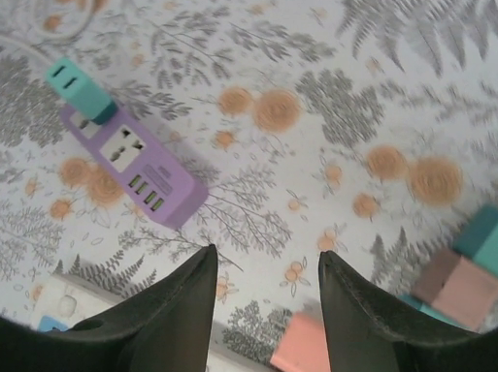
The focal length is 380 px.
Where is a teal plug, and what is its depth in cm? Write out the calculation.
Location: (70, 81)
Edge pixels: (70, 103), (91, 80)
Apparent size = sqrt((91 - 70)**2 + (103 - 80)**2) = 31 px
Actual size ~ 2.6 cm
Distance from the camera = focal length * actual size / apparent size = 380 * 2.6 / 31 = 31.9 cm
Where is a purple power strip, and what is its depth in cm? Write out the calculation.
Location: (151, 176)
Edge pixels: (112, 176), (153, 135)
Apparent size = sqrt((153 - 112)**2 + (176 - 135)**2) = 58 px
Actual size ~ 4.9 cm
Distance from the camera = focal length * actual size / apparent size = 380 * 4.9 / 58 = 32.1 cm
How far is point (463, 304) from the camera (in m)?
0.251
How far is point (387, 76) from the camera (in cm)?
32.6
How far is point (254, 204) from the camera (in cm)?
32.7
